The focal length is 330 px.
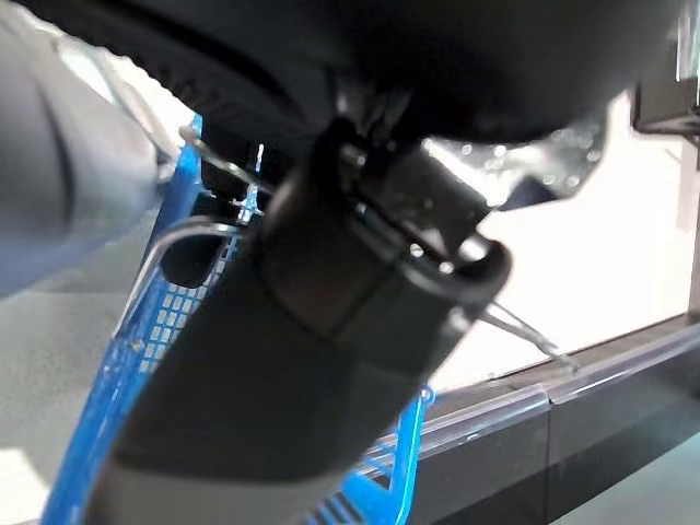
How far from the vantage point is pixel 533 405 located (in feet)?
2.048

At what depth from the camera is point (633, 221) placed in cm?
86.6

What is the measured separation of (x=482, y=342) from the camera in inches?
28.73

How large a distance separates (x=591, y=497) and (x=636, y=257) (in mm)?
620

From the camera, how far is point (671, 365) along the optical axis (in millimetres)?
773

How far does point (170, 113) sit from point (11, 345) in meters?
0.384

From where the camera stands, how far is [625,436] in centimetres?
74.5

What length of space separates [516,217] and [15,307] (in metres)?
0.873

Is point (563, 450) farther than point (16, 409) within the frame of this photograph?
Yes

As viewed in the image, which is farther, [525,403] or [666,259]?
[666,259]

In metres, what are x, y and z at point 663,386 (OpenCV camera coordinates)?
(0.737, 0.263, 0.774)

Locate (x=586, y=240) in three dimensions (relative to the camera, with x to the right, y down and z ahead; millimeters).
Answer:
(570, -90, 808)

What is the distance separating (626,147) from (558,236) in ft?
1.010

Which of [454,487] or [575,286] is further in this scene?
[575,286]

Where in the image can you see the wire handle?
[174, 235]

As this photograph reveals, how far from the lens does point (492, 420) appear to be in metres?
0.592

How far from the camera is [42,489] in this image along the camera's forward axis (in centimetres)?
45.7

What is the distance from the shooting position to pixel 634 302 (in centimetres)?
92.0
